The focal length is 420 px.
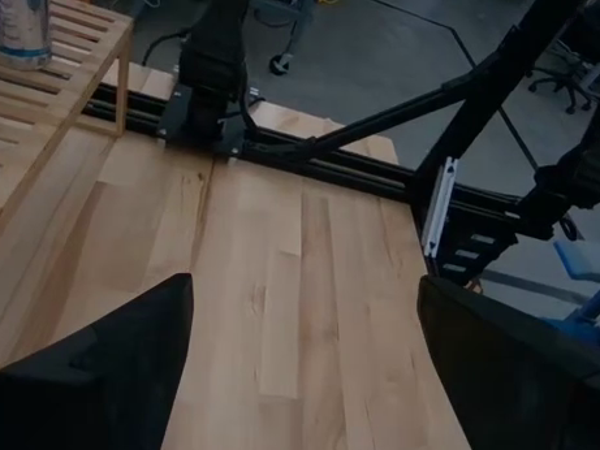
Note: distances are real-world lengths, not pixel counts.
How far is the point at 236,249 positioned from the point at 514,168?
292.8 centimetres

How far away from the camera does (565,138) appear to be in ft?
12.07

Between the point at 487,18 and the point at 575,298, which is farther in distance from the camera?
the point at 487,18

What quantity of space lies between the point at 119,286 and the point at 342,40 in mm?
3484

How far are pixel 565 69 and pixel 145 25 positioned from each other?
407.8 centimetres

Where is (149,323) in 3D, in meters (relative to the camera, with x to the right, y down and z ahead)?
(-0.027, 0.018, 0.074)

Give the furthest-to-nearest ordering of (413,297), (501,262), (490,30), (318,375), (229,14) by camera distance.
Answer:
(490,30) > (501,262) > (413,297) > (229,14) > (318,375)

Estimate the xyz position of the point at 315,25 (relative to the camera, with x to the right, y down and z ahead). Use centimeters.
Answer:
(12.7, -166.8, 351.9)

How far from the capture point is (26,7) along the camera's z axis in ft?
1.09

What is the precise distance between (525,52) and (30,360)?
617 mm

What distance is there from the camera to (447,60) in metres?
4.02

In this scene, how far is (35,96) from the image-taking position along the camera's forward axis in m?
0.34

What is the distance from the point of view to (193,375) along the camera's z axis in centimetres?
40.6

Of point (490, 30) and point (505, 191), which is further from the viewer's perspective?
point (490, 30)

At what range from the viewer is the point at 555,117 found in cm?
395.5

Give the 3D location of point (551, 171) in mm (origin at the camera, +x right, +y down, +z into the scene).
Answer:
(422, -91, 729)

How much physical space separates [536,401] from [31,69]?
0.44 metres

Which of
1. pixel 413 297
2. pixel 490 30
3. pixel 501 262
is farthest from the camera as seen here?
pixel 490 30

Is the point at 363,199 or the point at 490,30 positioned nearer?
the point at 363,199

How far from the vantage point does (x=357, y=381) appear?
1.532 feet

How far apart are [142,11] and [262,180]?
2.73 m

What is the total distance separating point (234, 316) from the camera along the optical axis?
18.33 inches

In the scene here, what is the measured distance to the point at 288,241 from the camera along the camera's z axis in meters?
0.57
